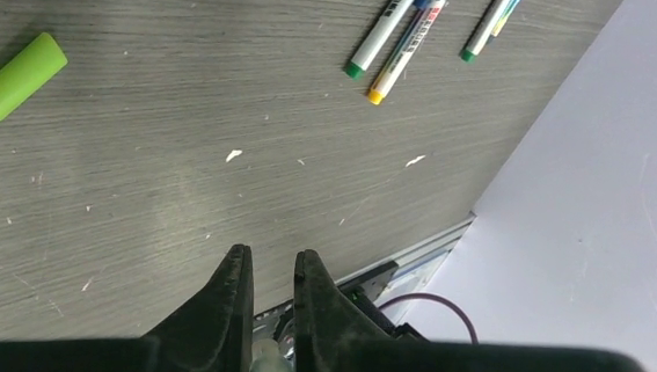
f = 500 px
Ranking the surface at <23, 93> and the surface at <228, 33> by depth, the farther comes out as the surface at <228, 33>.
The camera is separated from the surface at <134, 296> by 0.293 m.
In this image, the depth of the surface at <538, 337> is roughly 0.763 m.
